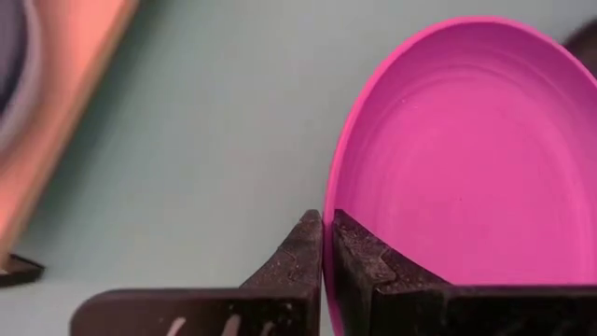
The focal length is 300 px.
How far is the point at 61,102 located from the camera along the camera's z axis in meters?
0.196

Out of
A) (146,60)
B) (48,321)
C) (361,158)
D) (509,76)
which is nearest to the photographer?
(361,158)

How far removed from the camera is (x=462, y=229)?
14.2 cm

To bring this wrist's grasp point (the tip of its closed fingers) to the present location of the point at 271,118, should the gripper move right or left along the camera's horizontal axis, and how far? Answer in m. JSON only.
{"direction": "left", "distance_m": 0.033}

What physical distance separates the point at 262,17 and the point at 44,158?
193mm

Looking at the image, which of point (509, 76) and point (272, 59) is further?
point (272, 59)

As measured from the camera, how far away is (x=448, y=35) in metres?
0.134

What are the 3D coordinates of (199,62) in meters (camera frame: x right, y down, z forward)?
(-0.085, -0.090, 0.250)

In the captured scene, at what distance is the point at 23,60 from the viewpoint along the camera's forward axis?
175 mm

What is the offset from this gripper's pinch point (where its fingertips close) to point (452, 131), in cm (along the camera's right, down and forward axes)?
(6.4, -3.8, 3.7)

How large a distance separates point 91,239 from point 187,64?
154 mm

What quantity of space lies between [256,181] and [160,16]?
17.0 centimetres

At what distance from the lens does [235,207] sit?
0.223 m

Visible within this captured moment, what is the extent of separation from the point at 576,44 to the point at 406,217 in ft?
0.807

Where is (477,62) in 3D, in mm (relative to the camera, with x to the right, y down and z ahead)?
(87, -54, 148)

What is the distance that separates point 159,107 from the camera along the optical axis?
0.793 feet

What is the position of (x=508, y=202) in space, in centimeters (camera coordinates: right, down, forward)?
(10.5, 1.6, 15.2)

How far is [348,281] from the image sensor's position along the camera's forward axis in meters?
0.078

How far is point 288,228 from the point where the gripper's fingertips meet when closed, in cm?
11.4

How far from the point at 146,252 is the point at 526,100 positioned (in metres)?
0.257

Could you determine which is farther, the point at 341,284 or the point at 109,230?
the point at 109,230

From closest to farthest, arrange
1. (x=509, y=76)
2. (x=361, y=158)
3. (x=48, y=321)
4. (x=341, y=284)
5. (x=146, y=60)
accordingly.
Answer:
1. (x=341, y=284)
2. (x=361, y=158)
3. (x=509, y=76)
4. (x=48, y=321)
5. (x=146, y=60)

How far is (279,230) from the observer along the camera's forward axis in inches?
8.63

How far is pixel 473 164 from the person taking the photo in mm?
148

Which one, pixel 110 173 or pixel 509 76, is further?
pixel 110 173

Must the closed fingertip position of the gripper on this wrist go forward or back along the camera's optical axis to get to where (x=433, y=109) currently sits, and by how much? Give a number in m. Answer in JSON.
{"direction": "forward", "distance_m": 0.035}

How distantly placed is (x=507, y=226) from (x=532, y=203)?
0.068 ft
